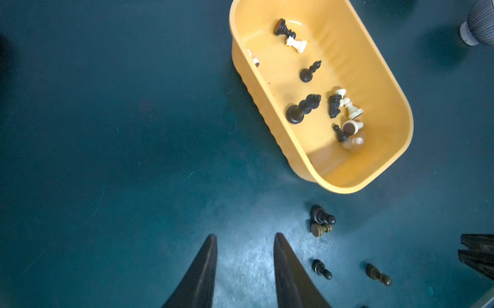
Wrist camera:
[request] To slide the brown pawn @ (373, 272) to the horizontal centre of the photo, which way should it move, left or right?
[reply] left
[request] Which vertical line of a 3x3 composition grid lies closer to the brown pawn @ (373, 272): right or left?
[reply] right
